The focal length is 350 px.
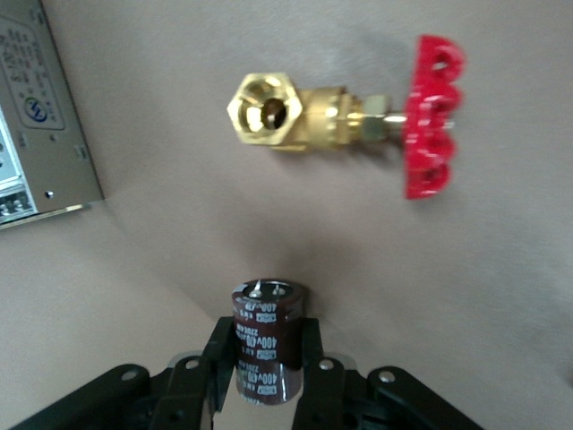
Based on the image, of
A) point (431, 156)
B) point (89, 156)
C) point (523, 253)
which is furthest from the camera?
point (89, 156)

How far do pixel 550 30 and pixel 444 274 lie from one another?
9.9 centimetres

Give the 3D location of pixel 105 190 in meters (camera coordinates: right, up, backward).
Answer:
(-0.095, 0.015, -0.178)

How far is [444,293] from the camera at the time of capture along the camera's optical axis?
150mm

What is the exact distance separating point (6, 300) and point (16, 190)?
0.300ft

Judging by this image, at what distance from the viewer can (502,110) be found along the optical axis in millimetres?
132

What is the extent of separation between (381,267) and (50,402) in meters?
0.22

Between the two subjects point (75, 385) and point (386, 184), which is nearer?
point (386, 184)

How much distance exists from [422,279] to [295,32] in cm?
11.8

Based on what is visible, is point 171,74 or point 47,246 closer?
point 171,74

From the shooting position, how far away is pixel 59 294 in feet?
0.65

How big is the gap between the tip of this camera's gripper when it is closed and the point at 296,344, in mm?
24

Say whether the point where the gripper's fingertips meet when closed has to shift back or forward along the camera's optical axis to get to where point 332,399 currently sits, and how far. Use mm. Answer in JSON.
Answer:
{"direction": "back", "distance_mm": 71}

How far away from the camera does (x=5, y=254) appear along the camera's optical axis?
200 mm

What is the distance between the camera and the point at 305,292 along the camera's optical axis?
0.16m

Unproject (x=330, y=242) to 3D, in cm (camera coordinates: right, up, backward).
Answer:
(1.9, -1.1, -15.7)

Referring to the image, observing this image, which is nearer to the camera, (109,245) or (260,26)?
(260,26)

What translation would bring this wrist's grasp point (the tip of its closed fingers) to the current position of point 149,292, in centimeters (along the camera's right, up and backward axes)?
(-6.4, 2.3, -1.9)

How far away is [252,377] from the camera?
0.14 metres

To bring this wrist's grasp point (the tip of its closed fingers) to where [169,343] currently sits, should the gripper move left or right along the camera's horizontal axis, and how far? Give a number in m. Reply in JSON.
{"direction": "left", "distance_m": 0.055}

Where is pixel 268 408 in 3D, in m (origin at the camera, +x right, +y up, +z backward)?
(-0.011, -0.100, -0.182)

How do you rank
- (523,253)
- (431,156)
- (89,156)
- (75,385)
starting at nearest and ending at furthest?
(431,156)
(523,253)
(89,156)
(75,385)

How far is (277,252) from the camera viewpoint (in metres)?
0.16

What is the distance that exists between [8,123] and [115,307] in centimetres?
10.3

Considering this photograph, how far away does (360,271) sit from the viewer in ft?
0.51

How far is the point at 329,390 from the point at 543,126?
0.12 m

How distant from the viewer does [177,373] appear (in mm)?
114
